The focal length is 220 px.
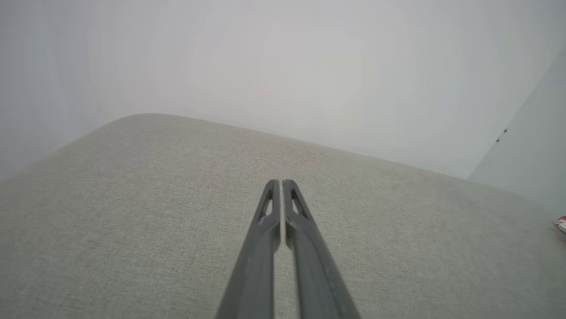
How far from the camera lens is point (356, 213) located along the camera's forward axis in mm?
291

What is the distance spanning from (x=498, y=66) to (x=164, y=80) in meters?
0.907

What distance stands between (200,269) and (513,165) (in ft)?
3.397

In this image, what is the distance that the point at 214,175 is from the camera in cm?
30.9

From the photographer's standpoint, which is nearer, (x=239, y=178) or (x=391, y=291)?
(x=391, y=291)

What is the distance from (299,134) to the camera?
2.134 feet

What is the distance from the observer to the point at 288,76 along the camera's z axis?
57.8 cm

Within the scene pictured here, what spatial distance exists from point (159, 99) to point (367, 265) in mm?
634

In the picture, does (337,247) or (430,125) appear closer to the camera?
(337,247)

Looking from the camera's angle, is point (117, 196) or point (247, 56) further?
point (247, 56)

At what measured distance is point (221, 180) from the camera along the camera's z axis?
0.301 meters

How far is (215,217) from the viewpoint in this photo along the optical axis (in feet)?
0.801

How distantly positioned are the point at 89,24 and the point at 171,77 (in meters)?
0.229

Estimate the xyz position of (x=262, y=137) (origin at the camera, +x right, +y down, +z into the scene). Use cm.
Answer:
(-4.1, -2.7, 46.0)

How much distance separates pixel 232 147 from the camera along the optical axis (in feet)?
1.280

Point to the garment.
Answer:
[561, 224]

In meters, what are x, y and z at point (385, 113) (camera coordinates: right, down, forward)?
(0.300, -0.105, 0.623)

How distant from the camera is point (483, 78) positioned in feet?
1.884
